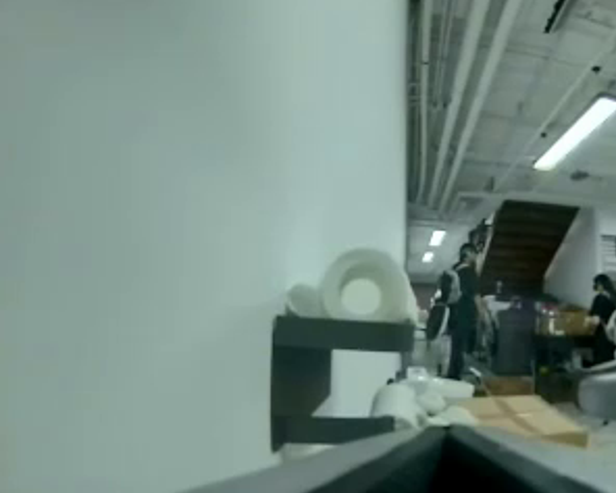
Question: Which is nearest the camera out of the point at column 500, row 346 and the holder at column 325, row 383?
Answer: the holder at column 325, row 383

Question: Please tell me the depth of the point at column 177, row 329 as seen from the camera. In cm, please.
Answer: about 12.6 cm

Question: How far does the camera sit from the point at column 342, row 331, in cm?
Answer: about 20.4 cm

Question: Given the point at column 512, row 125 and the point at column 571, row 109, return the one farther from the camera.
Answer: the point at column 512, row 125

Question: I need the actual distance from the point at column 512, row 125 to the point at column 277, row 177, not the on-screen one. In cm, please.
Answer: about 291.3 cm

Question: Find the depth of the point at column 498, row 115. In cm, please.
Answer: about 223.1 cm

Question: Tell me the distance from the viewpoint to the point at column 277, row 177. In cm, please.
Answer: about 21.3 cm

